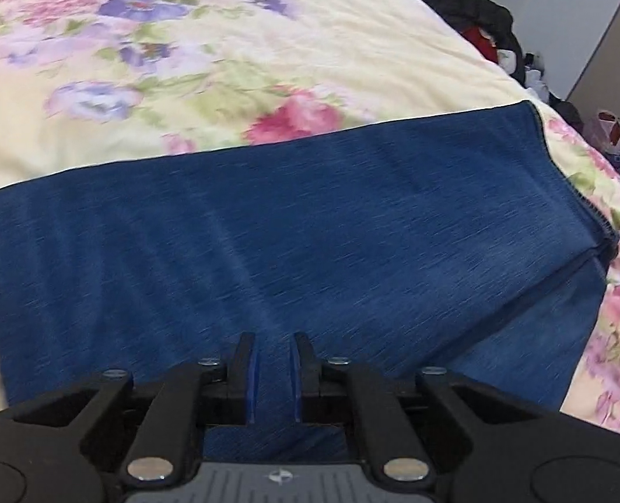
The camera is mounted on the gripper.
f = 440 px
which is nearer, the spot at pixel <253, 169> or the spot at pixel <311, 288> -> the spot at pixel <311, 288>
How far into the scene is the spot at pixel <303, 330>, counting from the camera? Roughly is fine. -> 9in
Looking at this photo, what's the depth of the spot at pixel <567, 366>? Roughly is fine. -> 9in
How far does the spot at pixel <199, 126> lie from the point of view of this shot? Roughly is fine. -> 12in
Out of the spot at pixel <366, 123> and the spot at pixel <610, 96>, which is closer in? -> the spot at pixel <366, 123>
